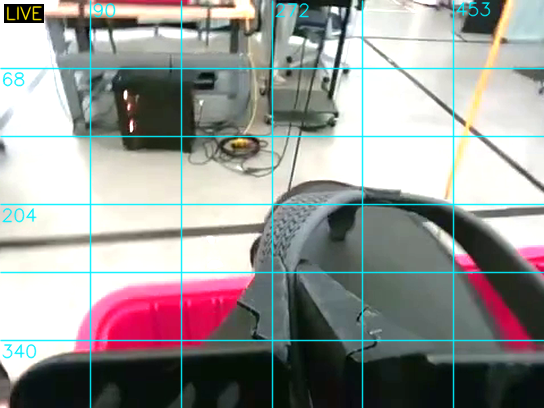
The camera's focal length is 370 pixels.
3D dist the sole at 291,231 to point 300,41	372 centimetres
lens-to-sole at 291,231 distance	12 centimetres
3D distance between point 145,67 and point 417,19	468 centimetres
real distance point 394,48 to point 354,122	209 centimetres
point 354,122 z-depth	287 centimetres
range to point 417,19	541 centimetres
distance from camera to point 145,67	222 centimetres
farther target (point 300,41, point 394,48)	point 394,48
